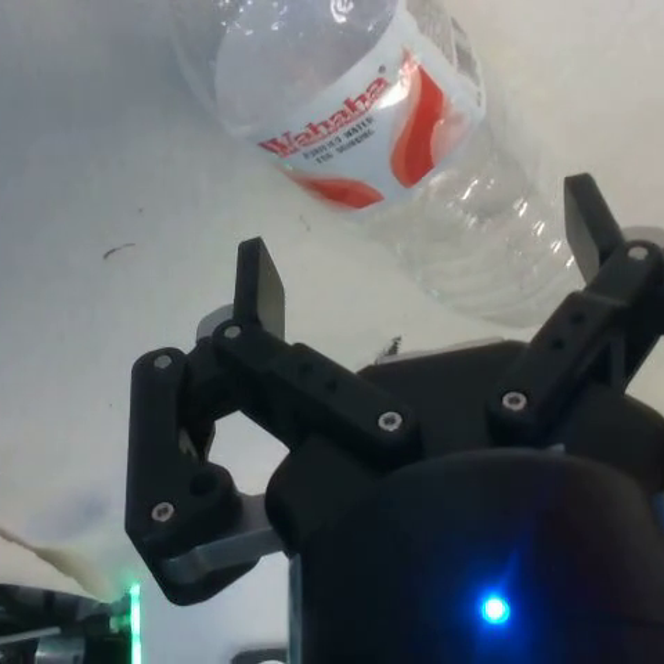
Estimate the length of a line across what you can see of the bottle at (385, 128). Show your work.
Physical size ≈ 6.2 cm
Edge pixels: (327, 201), (462, 32)
Size in pixels = √((462 − 327)² + (201 − 32)²) = 216 px
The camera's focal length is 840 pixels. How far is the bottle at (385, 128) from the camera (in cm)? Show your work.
Distance from the camera = focal length × physical size ÷ size in pixels = 840 × 6.2 ÷ 216 = 24.1 cm
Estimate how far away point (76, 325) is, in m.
0.385
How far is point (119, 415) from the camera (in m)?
0.454
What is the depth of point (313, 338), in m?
0.419
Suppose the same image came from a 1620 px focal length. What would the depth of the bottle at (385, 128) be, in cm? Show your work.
Distance from the camera = focal length × physical size ÷ size in pixels = 1620 × 6.2 ÷ 216 = 46.5 cm
